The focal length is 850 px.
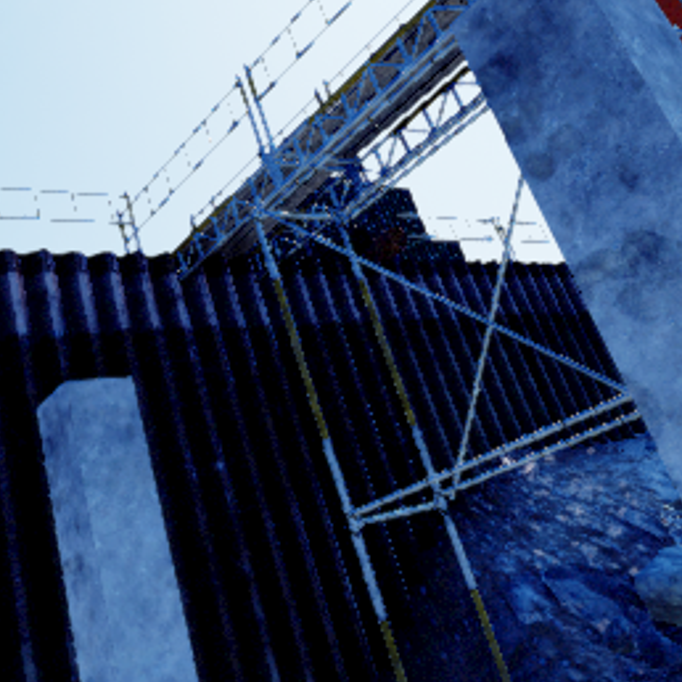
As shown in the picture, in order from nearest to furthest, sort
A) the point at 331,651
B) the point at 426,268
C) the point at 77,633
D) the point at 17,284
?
the point at 77,633 < the point at 17,284 < the point at 331,651 < the point at 426,268

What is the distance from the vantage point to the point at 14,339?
10570 millimetres

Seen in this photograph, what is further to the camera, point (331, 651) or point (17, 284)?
point (331, 651)

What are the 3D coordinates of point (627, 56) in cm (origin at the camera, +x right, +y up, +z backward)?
(106, 108, -315)

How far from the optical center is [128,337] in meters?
11.6

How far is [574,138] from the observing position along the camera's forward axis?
3.34 m

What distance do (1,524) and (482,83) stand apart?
8138 mm

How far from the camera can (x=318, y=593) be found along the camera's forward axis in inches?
475

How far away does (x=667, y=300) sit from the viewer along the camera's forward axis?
10.3ft

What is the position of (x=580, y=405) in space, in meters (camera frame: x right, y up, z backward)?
(4.65, -1.08, -17.98)

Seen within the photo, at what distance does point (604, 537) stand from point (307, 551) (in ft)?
15.3

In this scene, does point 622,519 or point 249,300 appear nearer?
point 249,300

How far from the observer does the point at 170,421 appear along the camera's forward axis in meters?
11.6

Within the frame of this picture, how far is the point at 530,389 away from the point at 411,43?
9130 millimetres

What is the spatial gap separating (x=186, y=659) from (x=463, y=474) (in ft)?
29.6

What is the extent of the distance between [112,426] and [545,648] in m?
7.37

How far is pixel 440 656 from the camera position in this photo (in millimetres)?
12501

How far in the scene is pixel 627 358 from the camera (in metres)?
3.28

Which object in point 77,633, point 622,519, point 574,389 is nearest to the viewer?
point 77,633

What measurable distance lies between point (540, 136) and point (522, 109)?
147 mm

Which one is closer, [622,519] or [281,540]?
[281,540]

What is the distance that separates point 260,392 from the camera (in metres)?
12.8

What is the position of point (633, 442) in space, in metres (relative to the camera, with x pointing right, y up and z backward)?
(5.63, -1.77, -18.05)
